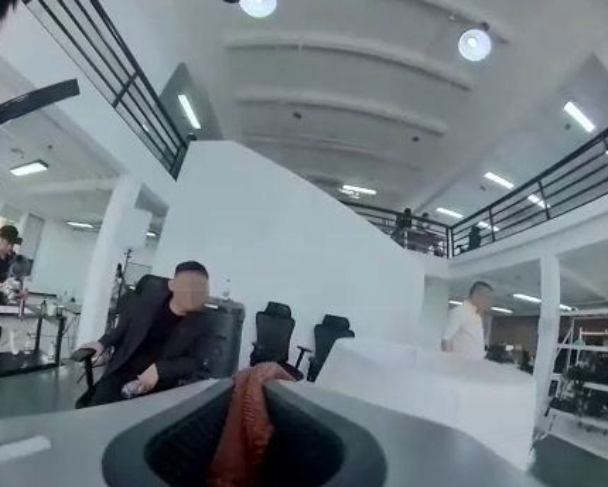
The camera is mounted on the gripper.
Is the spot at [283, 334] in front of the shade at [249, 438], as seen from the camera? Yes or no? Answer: no
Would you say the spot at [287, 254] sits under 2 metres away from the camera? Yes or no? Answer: no
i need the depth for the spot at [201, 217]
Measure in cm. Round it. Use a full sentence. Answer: From the viewpoint of this photo, the spot at [201, 217] is 268 centimetres away.
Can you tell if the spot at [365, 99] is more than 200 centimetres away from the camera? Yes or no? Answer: yes
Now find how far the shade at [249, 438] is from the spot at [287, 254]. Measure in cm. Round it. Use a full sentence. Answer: The Euclidean distance from the spot at [287, 254] to the shade at [249, 438] measures 264 centimetres.
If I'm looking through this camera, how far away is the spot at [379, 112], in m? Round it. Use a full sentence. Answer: The camera sees the spot at [379, 112] at a depth of 4.18 metres.
